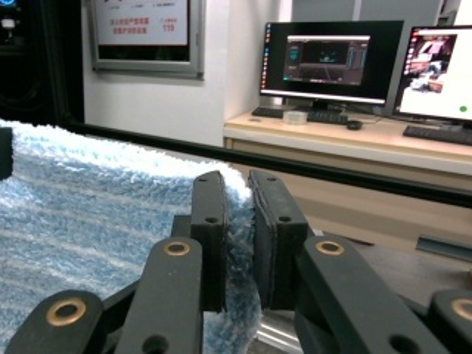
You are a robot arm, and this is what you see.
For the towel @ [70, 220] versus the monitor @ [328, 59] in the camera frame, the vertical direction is down.
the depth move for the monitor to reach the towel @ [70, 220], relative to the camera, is closer
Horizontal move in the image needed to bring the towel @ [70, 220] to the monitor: right.
